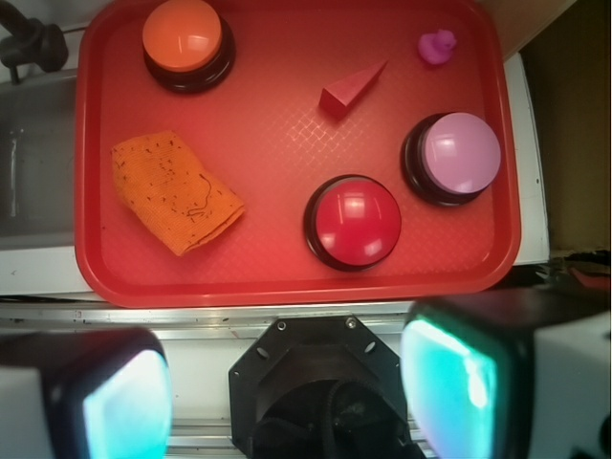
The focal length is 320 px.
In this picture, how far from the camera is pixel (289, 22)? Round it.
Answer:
29 centimetres
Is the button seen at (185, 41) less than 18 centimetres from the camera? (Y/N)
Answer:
N
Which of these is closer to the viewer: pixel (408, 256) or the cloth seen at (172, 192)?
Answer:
The cloth seen at (172, 192)
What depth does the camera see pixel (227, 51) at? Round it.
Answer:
27 centimetres
